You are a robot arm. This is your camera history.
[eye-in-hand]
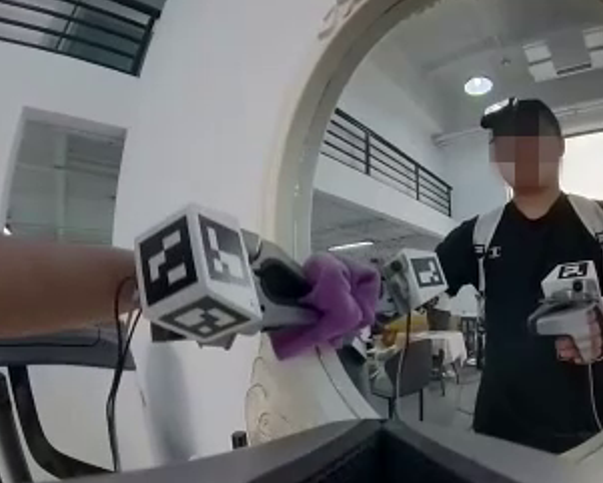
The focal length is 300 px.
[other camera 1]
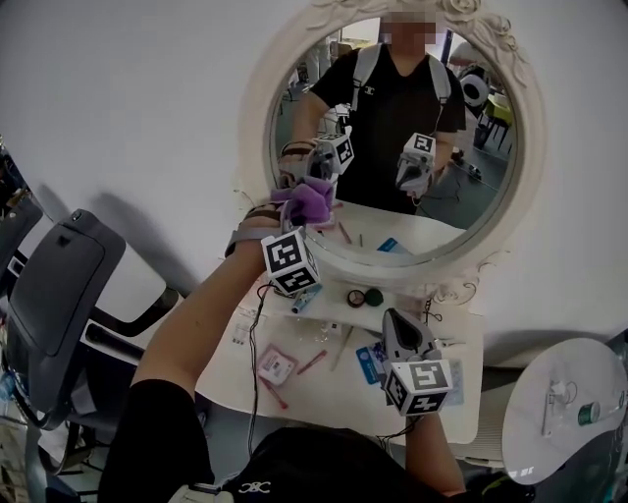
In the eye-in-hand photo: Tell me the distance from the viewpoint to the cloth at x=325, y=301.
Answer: Roughly 13.1 inches from the viewpoint.
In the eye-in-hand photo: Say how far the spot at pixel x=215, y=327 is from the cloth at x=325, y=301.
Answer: About 5.4 inches, straight-line.
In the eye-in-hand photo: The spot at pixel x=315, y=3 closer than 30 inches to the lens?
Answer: Yes.
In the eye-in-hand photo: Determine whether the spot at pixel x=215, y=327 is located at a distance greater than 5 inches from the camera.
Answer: Yes.
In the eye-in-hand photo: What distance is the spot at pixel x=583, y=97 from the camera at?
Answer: Somewhere near 144.3 inches.
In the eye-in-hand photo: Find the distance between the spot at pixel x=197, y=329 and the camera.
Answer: It's 9.1 inches away.
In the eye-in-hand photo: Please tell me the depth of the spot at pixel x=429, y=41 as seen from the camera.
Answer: Depth: 171.5 inches.
